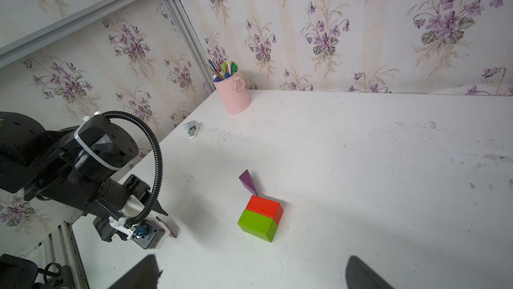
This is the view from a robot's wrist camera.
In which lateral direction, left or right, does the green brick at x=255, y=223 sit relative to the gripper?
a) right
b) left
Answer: a
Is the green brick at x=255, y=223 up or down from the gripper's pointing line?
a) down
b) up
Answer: a
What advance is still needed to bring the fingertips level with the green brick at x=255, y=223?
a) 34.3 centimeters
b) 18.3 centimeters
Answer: b
